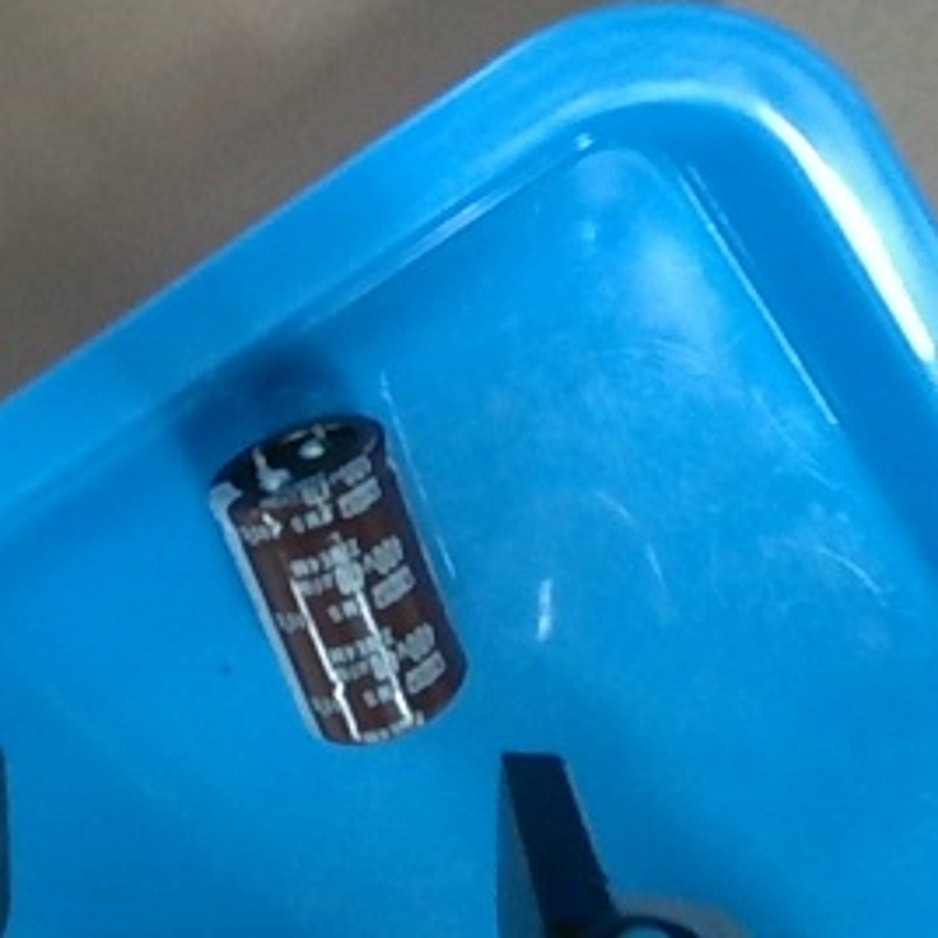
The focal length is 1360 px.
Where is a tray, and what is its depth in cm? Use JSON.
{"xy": [778, 561], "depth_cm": 24.0}
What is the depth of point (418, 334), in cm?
22.5
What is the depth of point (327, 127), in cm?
21.8
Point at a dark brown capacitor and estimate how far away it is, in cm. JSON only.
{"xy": [309, 502], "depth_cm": 20.4}
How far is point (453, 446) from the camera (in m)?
0.23
